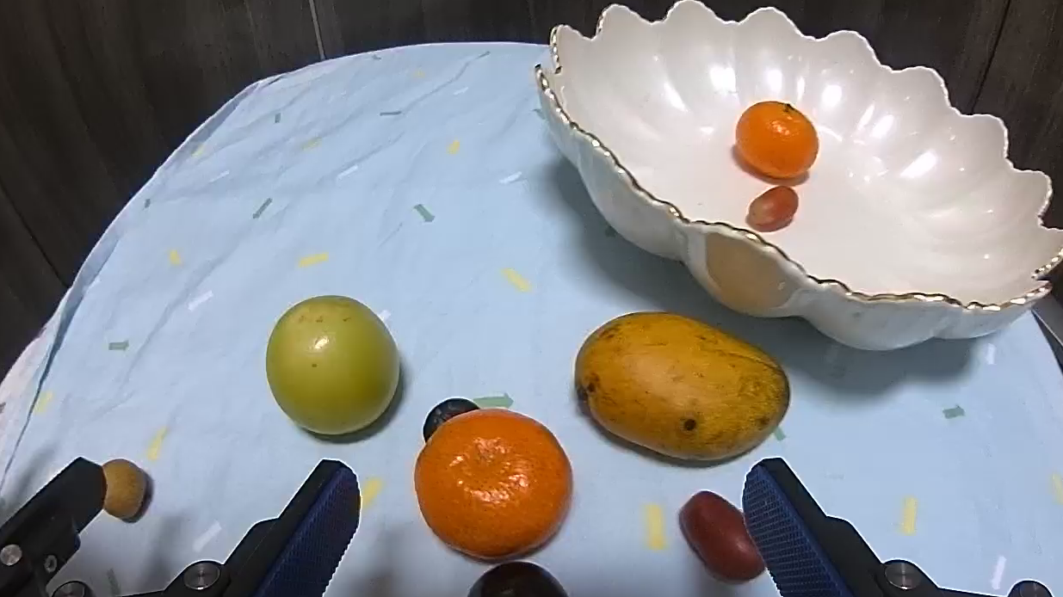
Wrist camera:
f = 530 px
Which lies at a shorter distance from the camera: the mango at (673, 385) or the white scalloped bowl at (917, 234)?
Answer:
The mango
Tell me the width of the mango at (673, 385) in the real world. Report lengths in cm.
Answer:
4.5 cm
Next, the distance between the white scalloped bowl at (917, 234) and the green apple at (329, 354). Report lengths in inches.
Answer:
11.7 in
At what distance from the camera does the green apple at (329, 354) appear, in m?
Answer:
0.158 m
